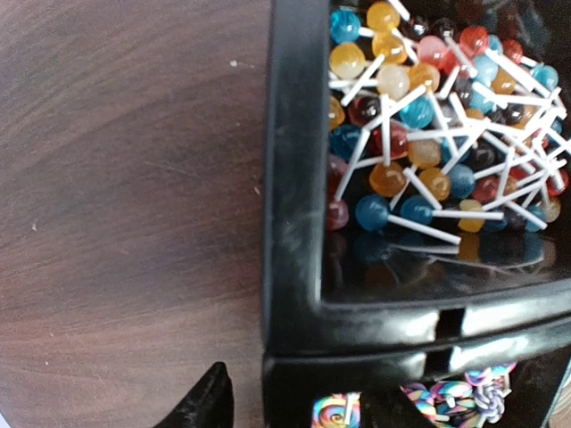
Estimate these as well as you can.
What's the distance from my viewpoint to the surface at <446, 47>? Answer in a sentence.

The distance from the camera to the surface at <446, 47> is 10.2 cm.

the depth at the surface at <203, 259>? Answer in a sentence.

The range from the camera to the surface at <203, 259> is 12.7 cm.

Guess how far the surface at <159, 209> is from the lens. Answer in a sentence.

In this image, the depth of the surface at <159, 209> is roughly 12.2 cm.

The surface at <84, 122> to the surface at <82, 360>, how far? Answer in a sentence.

Between the surface at <84, 122> and the surface at <82, 360>, the distance is 12.9 cm.

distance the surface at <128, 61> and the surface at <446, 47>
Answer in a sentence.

The actual distance between the surface at <128, 61> and the surface at <446, 47> is close to 14.1 cm.

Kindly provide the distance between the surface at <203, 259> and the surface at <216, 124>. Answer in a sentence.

As the crow flies, the surface at <203, 259> to the surface at <216, 124> is 5.8 cm.

